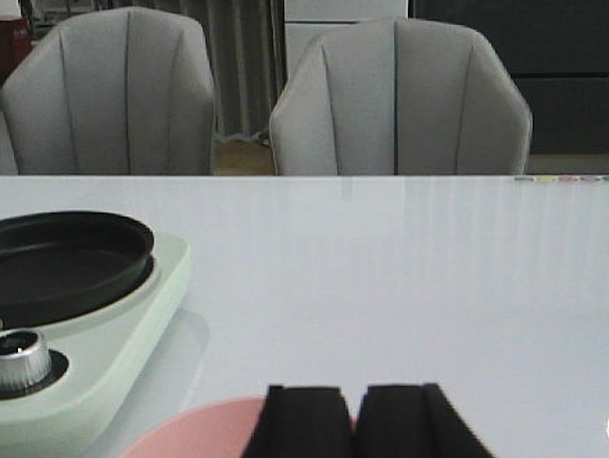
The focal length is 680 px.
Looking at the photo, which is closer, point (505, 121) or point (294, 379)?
point (294, 379)

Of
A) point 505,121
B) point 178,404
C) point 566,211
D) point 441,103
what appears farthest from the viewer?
point 441,103

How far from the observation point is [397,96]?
1.359 metres

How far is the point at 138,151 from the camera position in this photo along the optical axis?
170.5cm

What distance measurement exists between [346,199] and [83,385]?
0.508 meters

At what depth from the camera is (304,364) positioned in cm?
50.0

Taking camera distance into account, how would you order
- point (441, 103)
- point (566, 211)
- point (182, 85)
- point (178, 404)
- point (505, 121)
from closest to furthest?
point (178, 404), point (566, 211), point (505, 121), point (441, 103), point (182, 85)

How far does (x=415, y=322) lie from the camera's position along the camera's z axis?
21.67 inches

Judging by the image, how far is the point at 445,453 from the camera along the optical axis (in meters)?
0.089

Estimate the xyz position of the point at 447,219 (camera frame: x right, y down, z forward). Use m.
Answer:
(0.162, -0.010, 0.766)

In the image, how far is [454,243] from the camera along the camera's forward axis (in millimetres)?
701

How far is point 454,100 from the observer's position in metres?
1.311

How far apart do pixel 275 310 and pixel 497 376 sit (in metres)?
0.196

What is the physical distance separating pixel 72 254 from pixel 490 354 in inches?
13.26

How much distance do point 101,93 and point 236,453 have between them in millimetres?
1460

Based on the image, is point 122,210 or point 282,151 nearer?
point 122,210

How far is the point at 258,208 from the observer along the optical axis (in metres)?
0.817

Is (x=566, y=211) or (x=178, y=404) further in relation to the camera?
(x=566, y=211)

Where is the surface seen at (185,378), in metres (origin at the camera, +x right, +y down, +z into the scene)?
(-0.084, 0.106, 0.488)

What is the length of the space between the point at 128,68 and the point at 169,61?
0.126 meters

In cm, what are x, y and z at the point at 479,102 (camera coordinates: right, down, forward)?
(32.8, -23.8, 127.5)

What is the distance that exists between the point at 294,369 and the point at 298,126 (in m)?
0.848

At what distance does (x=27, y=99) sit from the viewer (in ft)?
5.257
